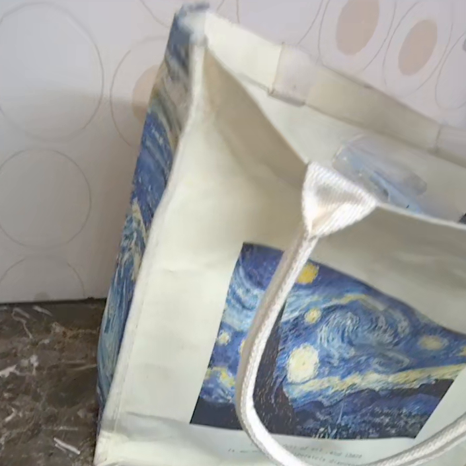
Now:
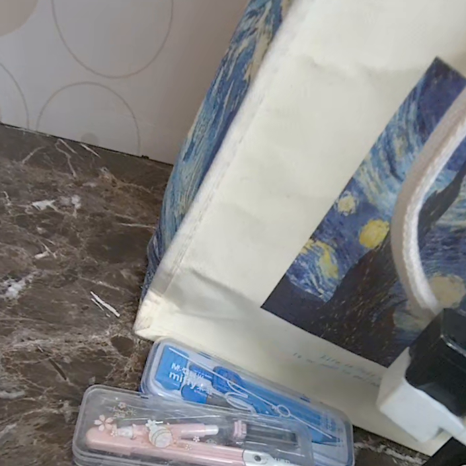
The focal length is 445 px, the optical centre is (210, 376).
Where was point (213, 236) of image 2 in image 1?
[134, 389]
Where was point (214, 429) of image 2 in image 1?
out of view
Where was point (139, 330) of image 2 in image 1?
[97, 464]
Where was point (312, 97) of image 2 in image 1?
[177, 295]
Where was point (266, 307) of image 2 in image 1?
[193, 422]
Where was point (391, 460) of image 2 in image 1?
out of view
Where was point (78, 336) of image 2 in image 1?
out of view
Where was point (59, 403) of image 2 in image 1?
out of view
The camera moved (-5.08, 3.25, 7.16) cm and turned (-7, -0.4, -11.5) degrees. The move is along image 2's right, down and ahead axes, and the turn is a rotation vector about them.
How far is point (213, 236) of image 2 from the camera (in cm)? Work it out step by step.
Same point in image 1: (134, 389)
Lens distortion: small, but non-square pixels can throw off triangulation
Estimated depth ≈ 24.9 cm
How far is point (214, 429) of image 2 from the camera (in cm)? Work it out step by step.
Same point in image 1: out of view, so can't triangulate
Estimated depth ≈ 26.1 cm
